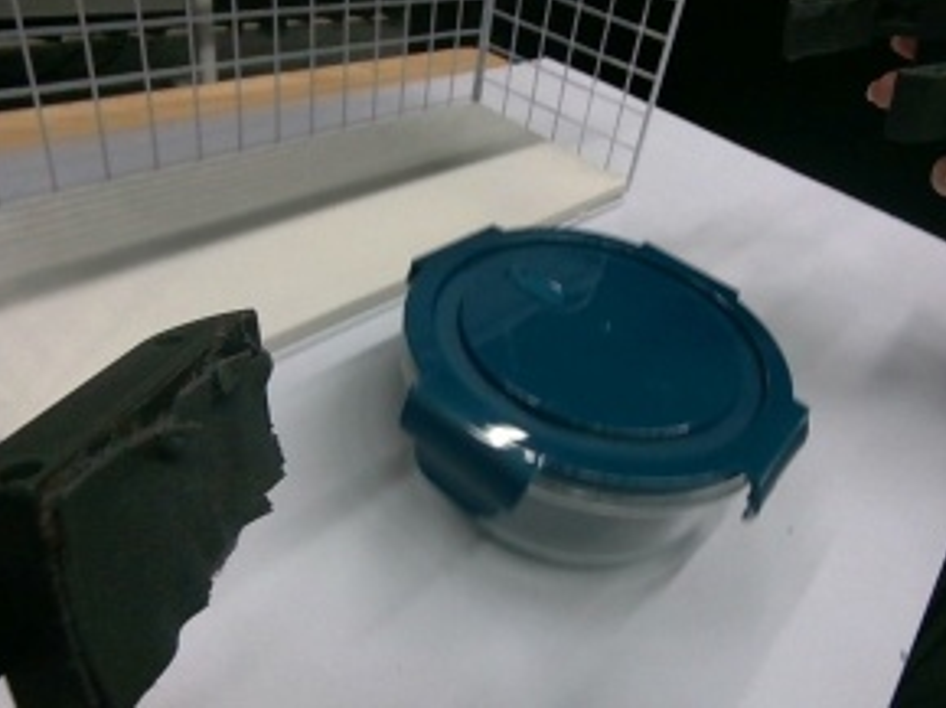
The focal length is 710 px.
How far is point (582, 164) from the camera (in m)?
0.515
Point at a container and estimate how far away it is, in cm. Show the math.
Location: (598, 367)
Edges: (406, 398), (794, 398)
Size in pixels = 794 - 406 = 388 px
True size ~ 13.9 cm
Distance from the camera = focal length * true size / size in pixels = 710 * 13.9 / 388 = 25.4 cm
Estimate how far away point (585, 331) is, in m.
0.264
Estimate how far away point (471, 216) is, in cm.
42.5
